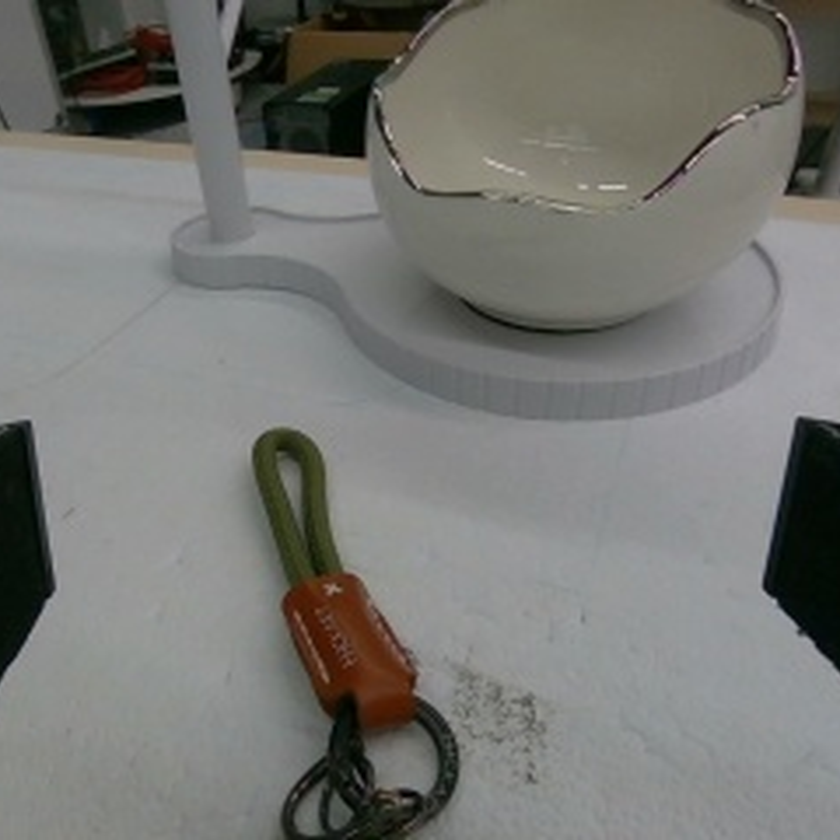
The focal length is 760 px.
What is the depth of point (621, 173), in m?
0.290
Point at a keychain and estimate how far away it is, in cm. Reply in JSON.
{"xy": [355, 656], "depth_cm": 16.5}
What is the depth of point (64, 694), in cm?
18.0
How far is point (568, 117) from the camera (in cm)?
29.5
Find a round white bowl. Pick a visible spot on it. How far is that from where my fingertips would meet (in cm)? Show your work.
Where the fingertips would meet: at (385, 463), depth: about 11.2 cm
Round white bowl: at (586, 120), depth: about 29.2 cm
Forward = object depth - fingertip depth = 29.2 - 11.2 = 18.0 cm
Right of the fingertips: about 9.2 cm
Down from the fingertips: about -12.2 cm
Total distance = sqrt(forward^2 + right^2 + down^2) = sqrt(18.0^2 + 9.2^2 + (-12.2)^2) = 23.6 cm
